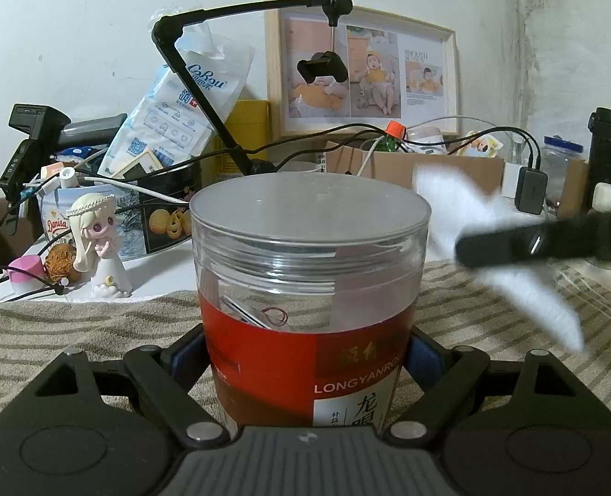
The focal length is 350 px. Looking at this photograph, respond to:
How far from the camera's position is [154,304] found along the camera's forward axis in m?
0.24

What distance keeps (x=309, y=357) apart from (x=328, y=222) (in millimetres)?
38

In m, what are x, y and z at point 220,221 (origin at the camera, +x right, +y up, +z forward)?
(-0.023, 0.007, 0.091)

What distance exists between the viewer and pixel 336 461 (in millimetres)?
51

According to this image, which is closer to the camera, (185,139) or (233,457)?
(233,457)

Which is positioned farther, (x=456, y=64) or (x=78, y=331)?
(x=456, y=64)

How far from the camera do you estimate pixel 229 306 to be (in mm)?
95

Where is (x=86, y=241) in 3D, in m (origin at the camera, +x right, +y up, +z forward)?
(-0.177, 0.005, 0.242)

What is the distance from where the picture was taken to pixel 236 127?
1.451 ft

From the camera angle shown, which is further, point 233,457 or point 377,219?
point 377,219

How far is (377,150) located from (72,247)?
382 millimetres

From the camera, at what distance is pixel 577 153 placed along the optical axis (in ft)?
1.64

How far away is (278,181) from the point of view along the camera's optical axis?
5.07 inches

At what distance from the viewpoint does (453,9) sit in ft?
1.80

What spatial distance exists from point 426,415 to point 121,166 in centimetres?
36.9

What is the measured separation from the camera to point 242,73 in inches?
13.82

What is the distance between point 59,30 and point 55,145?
0.738 feet

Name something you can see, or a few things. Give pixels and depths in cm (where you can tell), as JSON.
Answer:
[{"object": "biscuit tin", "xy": [161, 220], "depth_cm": 34.9}, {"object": "doll figurine", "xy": [99, 242], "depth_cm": 24.8}, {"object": "black flask", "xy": [607, 145]}, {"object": "clear plastic container", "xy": [310, 285]}, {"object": "striped towel", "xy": [55, 335], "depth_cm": 20.2}, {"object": "white paper towel", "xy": [451, 206], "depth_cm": 14.9}]
